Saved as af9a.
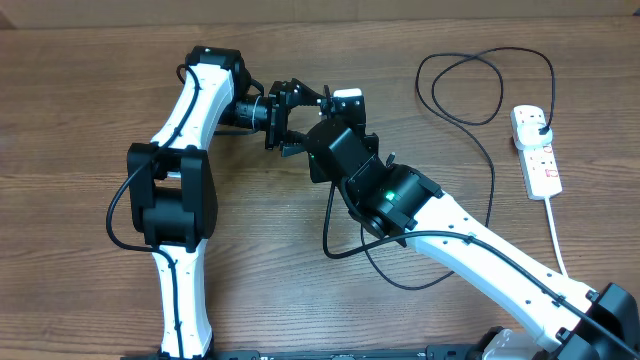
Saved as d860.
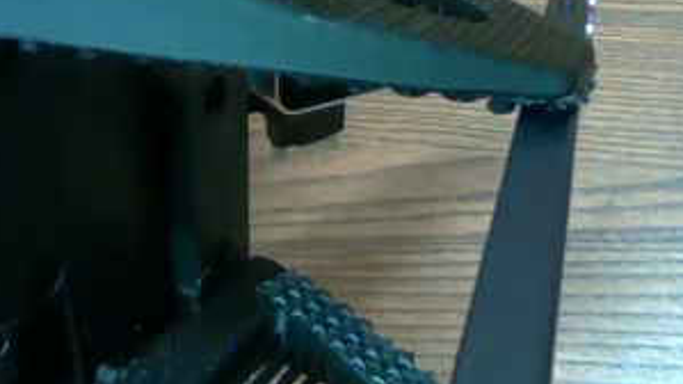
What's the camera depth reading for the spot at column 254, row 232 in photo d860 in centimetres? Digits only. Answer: 38.0
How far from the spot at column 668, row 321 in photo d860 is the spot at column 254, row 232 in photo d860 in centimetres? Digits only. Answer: 20.0
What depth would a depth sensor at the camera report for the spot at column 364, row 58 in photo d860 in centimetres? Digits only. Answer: 8.8
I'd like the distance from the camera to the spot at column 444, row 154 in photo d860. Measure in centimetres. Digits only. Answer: 36.5
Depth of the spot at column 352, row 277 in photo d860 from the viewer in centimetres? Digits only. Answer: 35.3
